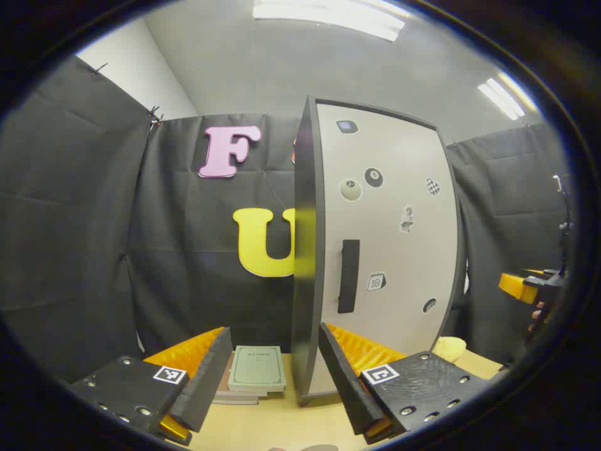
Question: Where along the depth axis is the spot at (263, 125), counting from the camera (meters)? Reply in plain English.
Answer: Roughly 0.940m.

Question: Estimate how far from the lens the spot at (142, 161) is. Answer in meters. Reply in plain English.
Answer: It's roughly 0.713m from the lens.

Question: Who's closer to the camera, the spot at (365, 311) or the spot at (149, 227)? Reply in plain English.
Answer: The spot at (365, 311).

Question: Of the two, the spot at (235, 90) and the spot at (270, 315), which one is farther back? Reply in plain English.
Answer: Looks like the spot at (235, 90).

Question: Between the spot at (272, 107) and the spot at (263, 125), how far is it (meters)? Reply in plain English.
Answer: approx 1.570m

